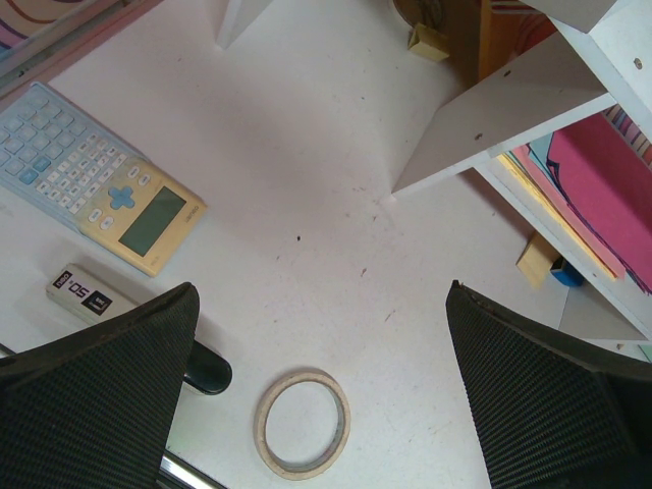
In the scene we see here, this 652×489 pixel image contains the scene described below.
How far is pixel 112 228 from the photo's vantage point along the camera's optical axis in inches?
12.39

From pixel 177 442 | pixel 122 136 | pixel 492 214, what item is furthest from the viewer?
pixel 492 214

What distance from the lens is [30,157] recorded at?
297 mm

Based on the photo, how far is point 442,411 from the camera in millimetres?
444

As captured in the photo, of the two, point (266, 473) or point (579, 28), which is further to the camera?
point (266, 473)

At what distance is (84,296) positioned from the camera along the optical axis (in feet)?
0.92

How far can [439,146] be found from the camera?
43.7 cm

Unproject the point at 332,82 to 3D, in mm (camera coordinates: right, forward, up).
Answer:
(7, 456, 185)

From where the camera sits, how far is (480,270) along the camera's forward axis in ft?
1.67

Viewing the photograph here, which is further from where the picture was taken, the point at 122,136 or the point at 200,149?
the point at 200,149

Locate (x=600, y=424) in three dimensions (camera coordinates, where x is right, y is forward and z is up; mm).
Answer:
(46, 66, -30)

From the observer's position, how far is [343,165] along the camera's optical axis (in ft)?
1.45

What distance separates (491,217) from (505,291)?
10.0cm

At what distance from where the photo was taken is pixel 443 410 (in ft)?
1.46

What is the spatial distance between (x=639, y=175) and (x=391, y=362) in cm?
34.3

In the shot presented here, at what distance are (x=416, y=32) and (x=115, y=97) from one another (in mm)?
365

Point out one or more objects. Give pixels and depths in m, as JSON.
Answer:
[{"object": "tape roll", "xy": [302, 423], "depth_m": 0.370}]
